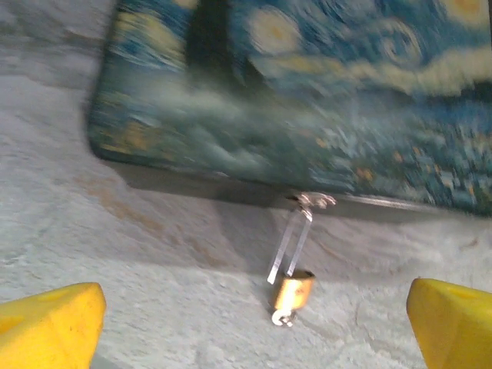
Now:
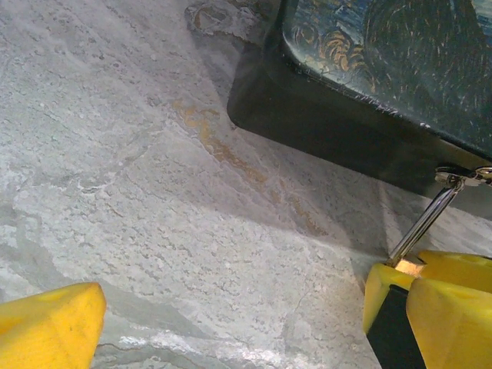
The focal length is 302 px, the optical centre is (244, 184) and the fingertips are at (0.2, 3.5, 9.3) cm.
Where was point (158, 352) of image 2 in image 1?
out of view
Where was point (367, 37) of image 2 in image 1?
[163, 120]
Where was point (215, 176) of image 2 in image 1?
[118, 232]
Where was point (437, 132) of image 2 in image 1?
[233, 176]
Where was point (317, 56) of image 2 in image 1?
[119, 144]
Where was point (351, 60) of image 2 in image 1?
[151, 140]
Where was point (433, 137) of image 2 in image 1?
[232, 180]
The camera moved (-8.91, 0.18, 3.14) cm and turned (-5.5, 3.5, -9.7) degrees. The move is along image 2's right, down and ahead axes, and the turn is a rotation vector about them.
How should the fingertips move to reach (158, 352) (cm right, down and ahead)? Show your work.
Same point in image 1: out of view, so can't triangulate
Depth ~ 16.3 cm
Right of the camera = (x - centre x) * depth / focal length = (158 - 244) * 16.3 / 302 = -4.6 cm
Down from the camera = (y - centre y) * depth / focal length = (352 - 184) * 16.3 / 302 = 9.1 cm
Offset = (right, down, depth) - fingertips = (-4.6, 9.1, 16.3) - (0.2, 3.5, 9.3) = (-4.8, 5.6, 7.0) cm
Between the fingers? no
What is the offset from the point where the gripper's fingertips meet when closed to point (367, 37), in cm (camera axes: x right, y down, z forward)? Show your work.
Same point in image 1: (163, 120)
Lens distortion: small
Without the rotation = (163, 120) rotated by (5.5, -3.5, 9.7) degrees = (155, 73)
Parallax in x = 155 - 367 = -212 px
Pixels from centre = 155 - 244 = -89 px
Depth = (focal length * move right - pixels from centre * move ahead) / parallax = (302 * (-8.91) - (-89) * 3.14) / (-212) = (-2690.82 - (-279.46)) / (-212) = -2411.36 / (-212) = 11.4 cm
Right of the camera = (x - centre x) * depth / focal length = (367 - 244) * 11.4 / 302 = 4.6 cm
Down from the camera = (y - centre y) * depth / focal length = (37 - 184) * 11.4 / 302 = -5.5 cm
Offset = (right, down, depth) - fingertips = (4.6, -5.5, 11.4) - (0.2, 3.5, 9.3) = (4.4, -9.0, 2.1) cm
Between the fingers? no
